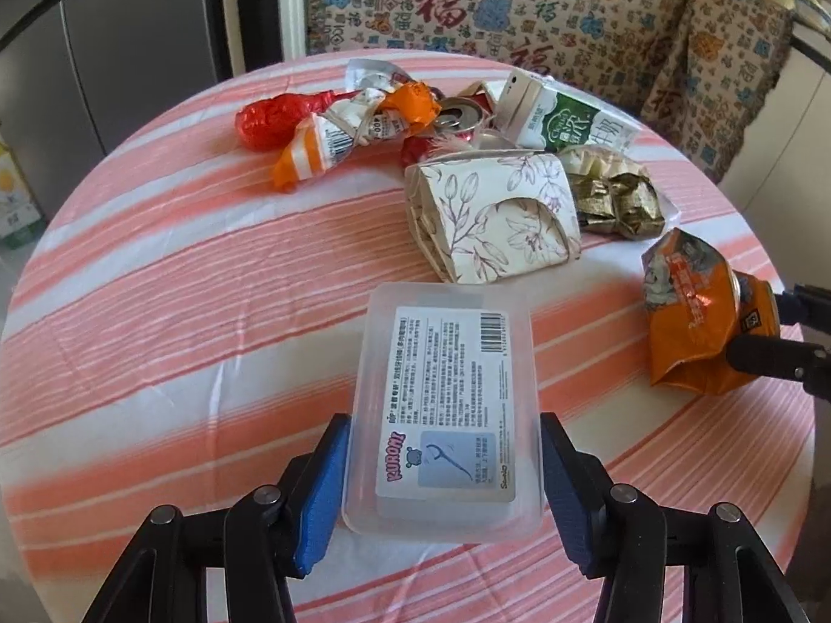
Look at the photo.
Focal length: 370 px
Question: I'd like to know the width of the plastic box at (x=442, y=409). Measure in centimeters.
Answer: 5.7 cm or so.

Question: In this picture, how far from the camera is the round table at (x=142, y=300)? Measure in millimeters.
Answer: Close to 138 mm.

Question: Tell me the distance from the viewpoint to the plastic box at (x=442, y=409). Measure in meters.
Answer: The depth is 0.105 m.

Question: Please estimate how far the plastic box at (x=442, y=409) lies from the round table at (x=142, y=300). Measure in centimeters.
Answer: approx 15.5 cm

